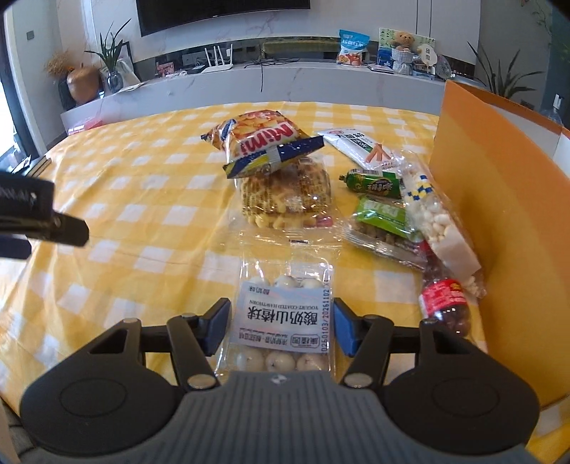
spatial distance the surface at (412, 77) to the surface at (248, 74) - 98.1 centimeters.
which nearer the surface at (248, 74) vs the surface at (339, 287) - The surface at (339, 287).
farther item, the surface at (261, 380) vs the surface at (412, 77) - The surface at (412, 77).
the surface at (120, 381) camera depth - 5.0 centimeters.
